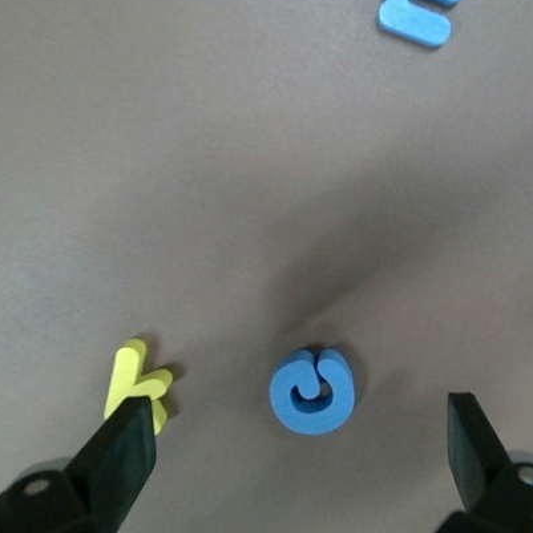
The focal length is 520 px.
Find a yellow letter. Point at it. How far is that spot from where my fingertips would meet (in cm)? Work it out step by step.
Where the fingertips would meet: pixel (301, 403), depth ≈ 16.4 cm
Yellow letter: pixel (136, 380), depth ≈ 19.0 cm
Forward = object depth - fingertip depth = 19.0 - 16.4 = 2.6 cm
Right of the fingertips ≈ -6.3 cm
Down from the fingertips ≈ 0.1 cm
Distance = sqrt(forward^2 + right^2 + down^2) = sqrt(2.6^2 + (-6.3)^2 + 0.1^2) = 6.8 cm
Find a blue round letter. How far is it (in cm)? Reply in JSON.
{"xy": [311, 391], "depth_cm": 19.0}
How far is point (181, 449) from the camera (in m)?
0.20
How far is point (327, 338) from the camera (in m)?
0.19
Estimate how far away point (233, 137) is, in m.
0.18
